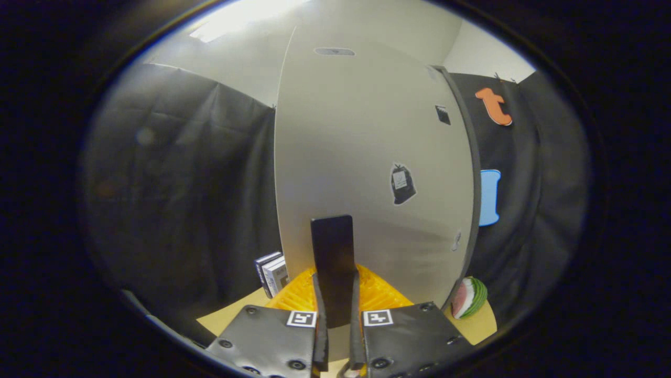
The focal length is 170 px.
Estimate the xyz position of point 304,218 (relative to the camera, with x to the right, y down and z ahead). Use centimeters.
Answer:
(-3.0, 2.1, 14.1)

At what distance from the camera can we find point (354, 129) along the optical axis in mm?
157

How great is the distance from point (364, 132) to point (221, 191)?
83.1 cm

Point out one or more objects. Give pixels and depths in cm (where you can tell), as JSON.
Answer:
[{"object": "toy watermelon slice", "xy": [469, 298]}, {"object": "flat black handle", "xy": [332, 241], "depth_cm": 12.9}]

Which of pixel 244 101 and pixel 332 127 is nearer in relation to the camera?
pixel 332 127

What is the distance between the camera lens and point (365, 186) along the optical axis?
0.532 ft

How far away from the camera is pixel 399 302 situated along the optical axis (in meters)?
0.081

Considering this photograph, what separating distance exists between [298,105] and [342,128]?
5.1 cm

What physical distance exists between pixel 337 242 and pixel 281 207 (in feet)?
0.182

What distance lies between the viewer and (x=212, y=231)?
2.161ft

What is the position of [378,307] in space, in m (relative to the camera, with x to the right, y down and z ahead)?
(0.022, 0.074, 0.078)

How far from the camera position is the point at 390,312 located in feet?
0.215

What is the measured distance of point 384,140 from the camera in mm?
168

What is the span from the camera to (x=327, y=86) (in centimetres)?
14.7

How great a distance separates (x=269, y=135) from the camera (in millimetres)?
967

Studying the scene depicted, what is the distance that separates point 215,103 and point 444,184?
3.403 ft

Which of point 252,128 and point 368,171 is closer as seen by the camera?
point 368,171

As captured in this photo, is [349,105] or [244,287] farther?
[244,287]
